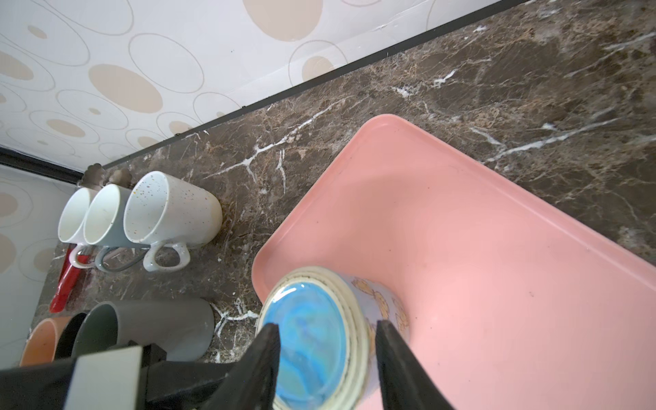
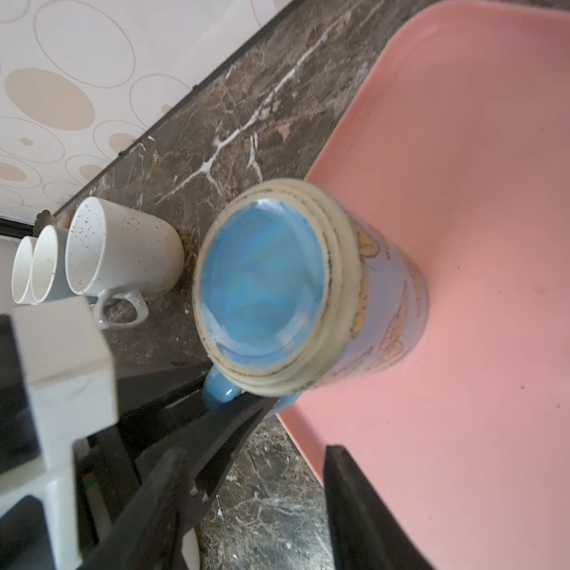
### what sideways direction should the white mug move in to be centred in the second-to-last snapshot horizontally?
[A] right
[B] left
[A]

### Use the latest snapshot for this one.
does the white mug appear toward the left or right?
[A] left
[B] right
[A]

